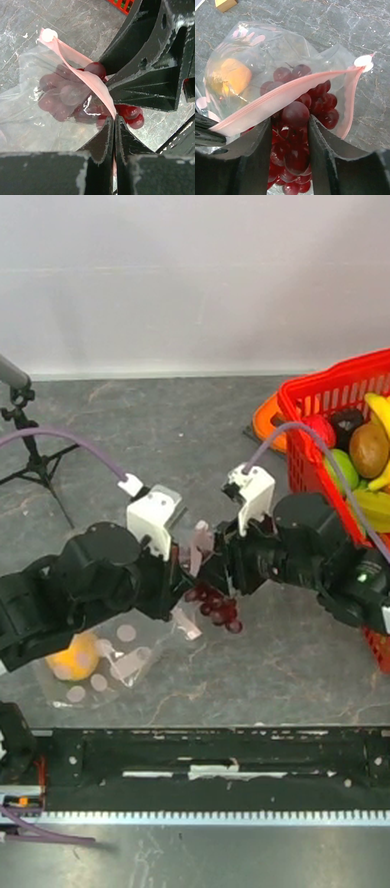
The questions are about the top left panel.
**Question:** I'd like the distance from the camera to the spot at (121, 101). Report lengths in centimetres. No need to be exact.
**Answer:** I'd say 16 cm.

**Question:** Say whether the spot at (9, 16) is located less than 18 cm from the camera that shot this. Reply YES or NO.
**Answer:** NO.

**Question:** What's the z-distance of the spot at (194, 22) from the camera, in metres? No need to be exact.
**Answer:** Close to 0.07 m.

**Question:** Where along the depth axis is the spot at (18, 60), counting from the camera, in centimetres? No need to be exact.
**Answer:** Depth: 35 cm.

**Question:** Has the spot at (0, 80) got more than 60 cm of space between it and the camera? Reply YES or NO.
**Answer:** NO.

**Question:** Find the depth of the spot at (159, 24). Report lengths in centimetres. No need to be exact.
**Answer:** Depth: 9 cm.

